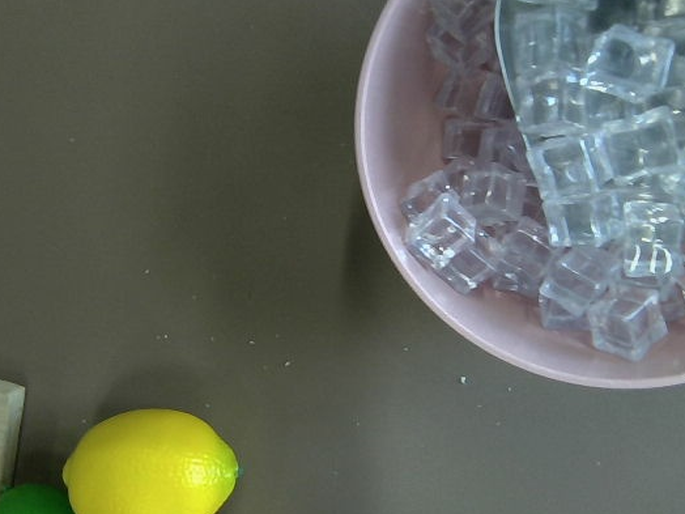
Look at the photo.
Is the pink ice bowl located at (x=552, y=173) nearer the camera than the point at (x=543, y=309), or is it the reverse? The pink ice bowl located at (x=552, y=173)
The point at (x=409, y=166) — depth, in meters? 0.30 m
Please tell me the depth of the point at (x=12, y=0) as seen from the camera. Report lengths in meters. 0.35 m
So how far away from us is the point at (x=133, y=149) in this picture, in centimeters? 35 cm
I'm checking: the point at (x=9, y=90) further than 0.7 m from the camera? No
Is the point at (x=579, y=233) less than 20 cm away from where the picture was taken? No
